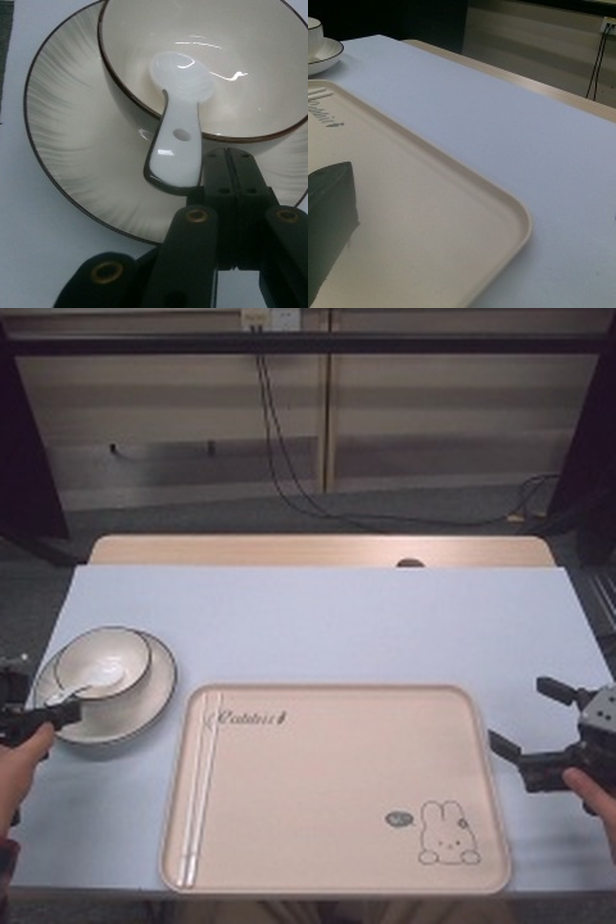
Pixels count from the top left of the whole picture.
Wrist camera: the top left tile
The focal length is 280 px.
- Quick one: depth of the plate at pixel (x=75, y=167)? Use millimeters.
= 162
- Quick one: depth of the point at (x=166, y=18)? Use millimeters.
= 165
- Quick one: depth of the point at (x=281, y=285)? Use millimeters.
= 60
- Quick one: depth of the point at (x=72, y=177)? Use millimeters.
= 155
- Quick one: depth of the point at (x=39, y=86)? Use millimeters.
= 168
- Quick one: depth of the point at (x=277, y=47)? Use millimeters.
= 160
